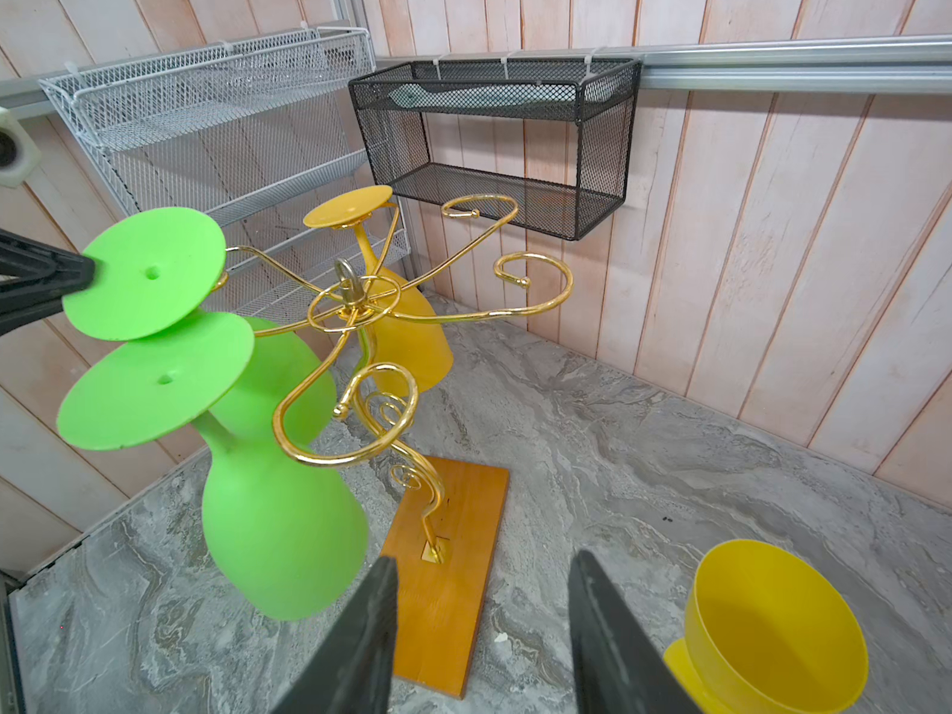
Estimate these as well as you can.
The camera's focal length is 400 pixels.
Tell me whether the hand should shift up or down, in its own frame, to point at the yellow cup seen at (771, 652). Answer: down
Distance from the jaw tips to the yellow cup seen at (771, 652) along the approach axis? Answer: 9.9 cm
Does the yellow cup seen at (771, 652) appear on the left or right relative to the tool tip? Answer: right
